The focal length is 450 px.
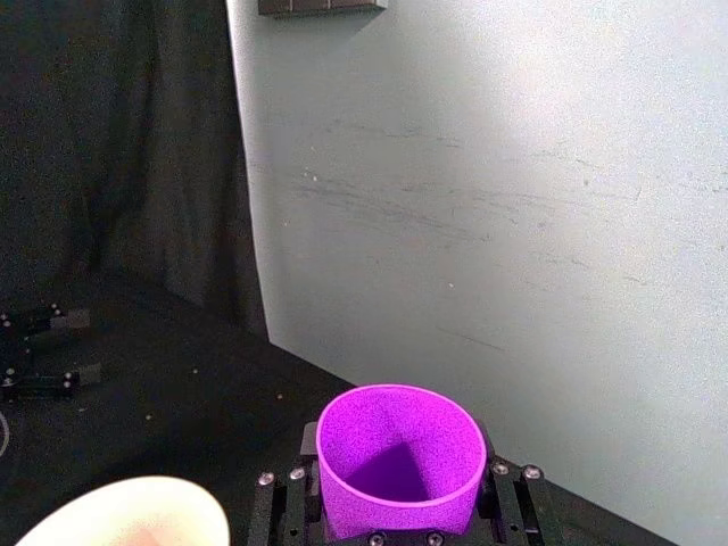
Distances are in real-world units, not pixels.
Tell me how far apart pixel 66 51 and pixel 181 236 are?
383 mm

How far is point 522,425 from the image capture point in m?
0.788

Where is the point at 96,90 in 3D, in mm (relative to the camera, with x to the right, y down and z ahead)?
(-478, -328, 794)

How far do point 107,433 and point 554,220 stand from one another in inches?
25.07

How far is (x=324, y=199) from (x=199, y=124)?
298 millimetres

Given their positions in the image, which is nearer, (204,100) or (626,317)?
(626,317)

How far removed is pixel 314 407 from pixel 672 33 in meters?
0.606

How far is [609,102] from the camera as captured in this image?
0.575 metres

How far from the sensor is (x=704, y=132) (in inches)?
20.70

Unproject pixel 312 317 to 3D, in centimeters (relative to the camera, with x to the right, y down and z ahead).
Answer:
(-11.8, 10.3, 104.4)

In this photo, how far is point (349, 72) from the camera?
799 mm

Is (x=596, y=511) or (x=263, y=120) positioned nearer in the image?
(x=596, y=511)

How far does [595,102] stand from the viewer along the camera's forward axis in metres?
0.585

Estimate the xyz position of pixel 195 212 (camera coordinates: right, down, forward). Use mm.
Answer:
(-364, -133, 969)

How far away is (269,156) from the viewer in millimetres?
976

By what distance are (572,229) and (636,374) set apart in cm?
23.3

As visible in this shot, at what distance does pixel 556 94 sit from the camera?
2.001 feet

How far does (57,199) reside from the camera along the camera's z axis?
0.802 metres

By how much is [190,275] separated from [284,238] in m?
0.226

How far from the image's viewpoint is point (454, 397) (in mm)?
858

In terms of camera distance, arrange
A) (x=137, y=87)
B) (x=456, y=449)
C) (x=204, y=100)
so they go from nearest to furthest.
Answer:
1. (x=456, y=449)
2. (x=137, y=87)
3. (x=204, y=100)

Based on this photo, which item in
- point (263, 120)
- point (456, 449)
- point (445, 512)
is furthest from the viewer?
point (263, 120)

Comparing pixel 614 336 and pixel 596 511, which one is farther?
pixel 614 336
